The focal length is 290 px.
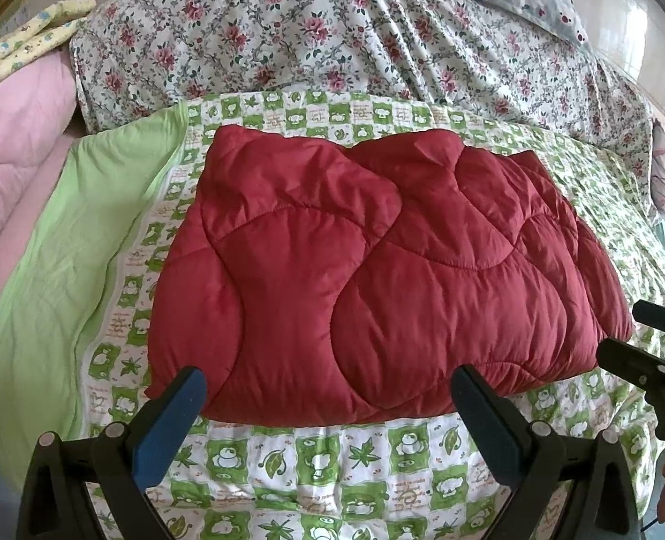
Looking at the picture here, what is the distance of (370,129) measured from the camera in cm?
47.9

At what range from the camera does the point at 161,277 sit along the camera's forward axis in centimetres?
20.9

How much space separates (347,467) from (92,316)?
0.339 m

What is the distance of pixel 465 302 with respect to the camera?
0.607 ft

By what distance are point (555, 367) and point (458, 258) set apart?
134 millimetres

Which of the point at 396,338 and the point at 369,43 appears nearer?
the point at 396,338

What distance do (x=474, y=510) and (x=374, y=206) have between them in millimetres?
302

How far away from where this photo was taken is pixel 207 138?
0.469 m

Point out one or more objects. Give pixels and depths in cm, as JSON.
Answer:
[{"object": "green-and-white checked bedsheet", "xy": [324, 483], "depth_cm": 19.3}, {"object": "floral quilt", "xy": [343, 43], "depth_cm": 39.6}, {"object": "red quilted padded garment", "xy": [371, 277], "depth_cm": 20.1}]

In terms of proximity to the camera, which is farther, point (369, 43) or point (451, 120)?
point (451, 120)

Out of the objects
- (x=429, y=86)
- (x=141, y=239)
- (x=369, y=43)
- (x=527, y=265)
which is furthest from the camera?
(x=429, y=86)

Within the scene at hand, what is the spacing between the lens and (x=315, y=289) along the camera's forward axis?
196 millimetres

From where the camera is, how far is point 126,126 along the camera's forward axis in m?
0.448

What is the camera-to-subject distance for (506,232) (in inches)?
9.09

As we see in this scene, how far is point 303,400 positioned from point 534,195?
33.1 cm

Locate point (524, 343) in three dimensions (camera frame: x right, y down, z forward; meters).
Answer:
(0.145, 0.053, 0.177)

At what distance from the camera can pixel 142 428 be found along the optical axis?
60mm

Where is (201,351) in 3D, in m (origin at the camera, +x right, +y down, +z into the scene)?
(-0.089, 0.055, 0.176)
